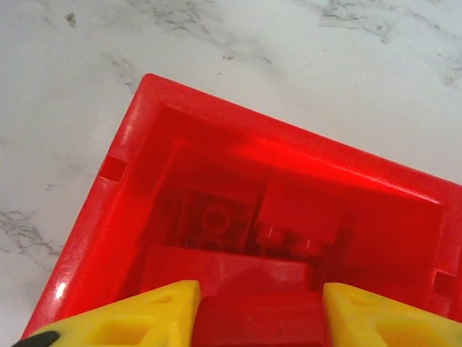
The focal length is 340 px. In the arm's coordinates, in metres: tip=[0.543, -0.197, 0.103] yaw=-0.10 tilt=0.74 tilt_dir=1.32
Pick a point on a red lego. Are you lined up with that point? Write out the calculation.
Red lego: pixel (258, 346)
Where the gripper would land, going straight down: (262, 299)
Error right in the image ~ -0.001 m
Error up in the image ~ -0.012 m
Image right, in the arm's axes = (cos(yaw), sin(yaw)) = (cos(-0.10), sin(-0.10)) = (0.995, -0.100)
Image up, in the arm's axes = (-sin(yaw), cos(yaw)) = (0.100, 0.995)
Move = error right * image right + error up * image up = -0.001 * (0.995, -0.100) + (-0.012) * (0.100, 0.995) = (-0.002, -0.012) m
Goal = tip + move = (0.543, -0.197) + (-0.002, -0.012) = (0.541, -0.209) m
Distance to move = sqrt((-0.002)**2 + (-0.012)**2) = 0.012 m
Lined up (within 0.02 m)? 0.012 < 0.02, so yes
